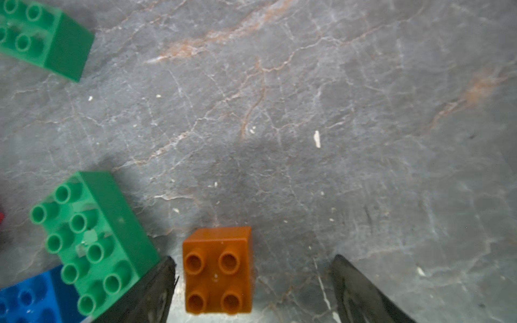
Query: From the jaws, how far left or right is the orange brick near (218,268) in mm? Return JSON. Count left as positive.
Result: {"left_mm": 17}
